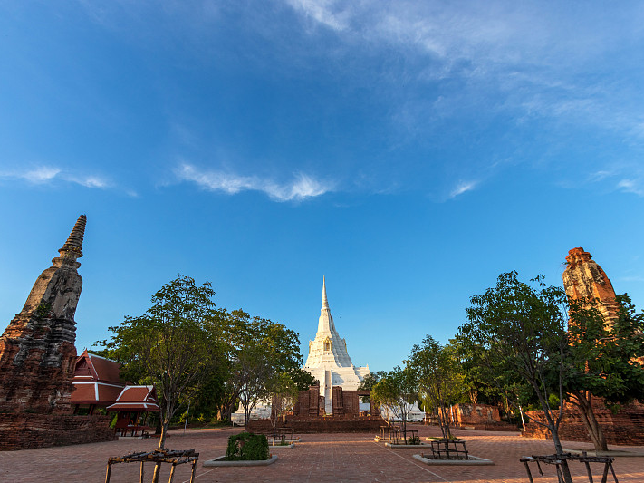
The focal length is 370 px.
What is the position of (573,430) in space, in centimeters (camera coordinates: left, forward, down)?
(-1501, 2192, 1130)

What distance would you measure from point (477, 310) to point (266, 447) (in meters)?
10.3

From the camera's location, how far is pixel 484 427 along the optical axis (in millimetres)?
35984

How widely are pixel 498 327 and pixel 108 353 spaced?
3842 cm

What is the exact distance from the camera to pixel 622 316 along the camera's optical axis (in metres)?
18.4

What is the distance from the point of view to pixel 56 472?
41.4ft

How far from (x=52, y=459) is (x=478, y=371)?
18209mm

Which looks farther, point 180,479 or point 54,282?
point 54,282

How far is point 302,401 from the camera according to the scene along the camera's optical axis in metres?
42.6

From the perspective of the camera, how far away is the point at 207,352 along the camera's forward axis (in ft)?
44.0

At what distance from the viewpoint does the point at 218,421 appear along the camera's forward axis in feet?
156

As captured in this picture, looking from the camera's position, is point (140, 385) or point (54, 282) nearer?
point (54, 282)

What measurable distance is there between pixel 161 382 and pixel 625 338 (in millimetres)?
20293

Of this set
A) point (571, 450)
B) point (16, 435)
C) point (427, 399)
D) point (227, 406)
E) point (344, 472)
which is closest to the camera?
point (344, 472)

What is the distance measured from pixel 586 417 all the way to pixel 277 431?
2270 cm

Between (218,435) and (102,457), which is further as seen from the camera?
(218,435)

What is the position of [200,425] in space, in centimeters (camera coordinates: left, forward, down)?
(1510, 4657, 2294)

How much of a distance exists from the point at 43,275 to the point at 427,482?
1076 inches

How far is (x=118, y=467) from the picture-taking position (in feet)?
48.0

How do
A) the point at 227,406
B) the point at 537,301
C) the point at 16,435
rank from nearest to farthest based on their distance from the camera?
the point at 537,301 < the point at 16,435 < the point at 227,406

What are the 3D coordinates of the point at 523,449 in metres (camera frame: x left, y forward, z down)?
(-10.01, 18.35, 10.38)

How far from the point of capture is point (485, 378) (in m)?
13.0

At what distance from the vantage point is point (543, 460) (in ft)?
24.1
